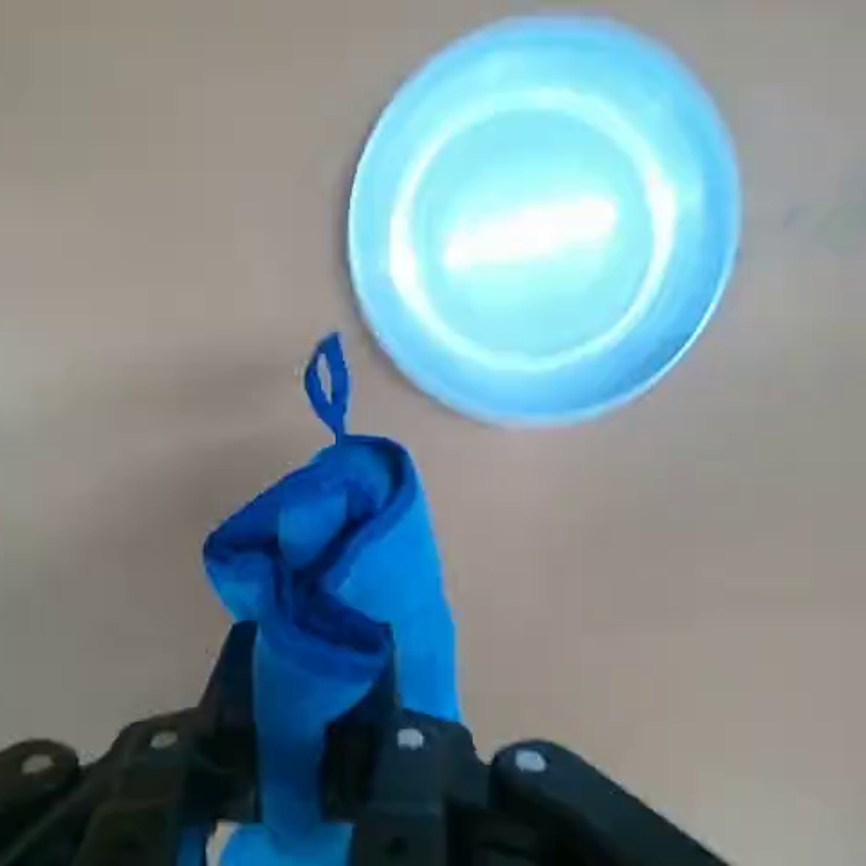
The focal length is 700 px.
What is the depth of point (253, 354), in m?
0.384
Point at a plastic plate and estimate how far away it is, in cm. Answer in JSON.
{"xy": [545, 217], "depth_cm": 36.4}
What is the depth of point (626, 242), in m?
0.366
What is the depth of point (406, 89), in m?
0.339
